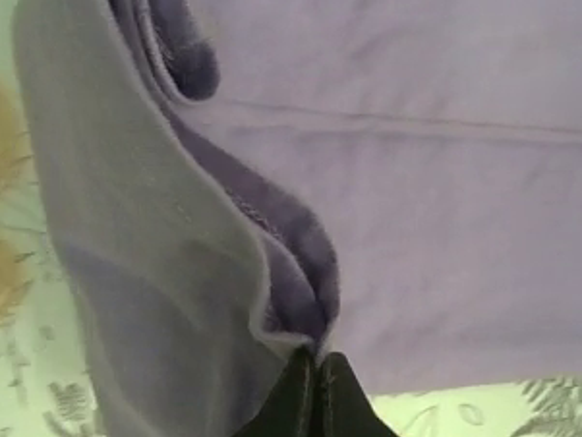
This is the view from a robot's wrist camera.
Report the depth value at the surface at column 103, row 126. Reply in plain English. Seen from the camera, the surface at column 103, row 126 lies at a depth of 17.0 centimeters.
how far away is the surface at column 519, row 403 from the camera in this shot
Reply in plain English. The range from the camera to the surface at column 519, row 403 is 28.7 centimeters.
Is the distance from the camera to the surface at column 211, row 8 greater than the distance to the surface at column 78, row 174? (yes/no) Yes.
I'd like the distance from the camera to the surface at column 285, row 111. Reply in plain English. The surface at column 285, row 111 sits 24.1 centimeters from the camera.
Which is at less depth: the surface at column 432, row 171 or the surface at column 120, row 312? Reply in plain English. Of the surface at column 432, row 171 and the surface at column 120, row 312, the camera is closer to the surface at column 120, row 312.
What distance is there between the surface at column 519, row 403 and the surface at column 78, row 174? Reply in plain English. A straight line from the surface at column 519, row 403 to the surface at column 78, row 174 would be 19.1 centimeters long.
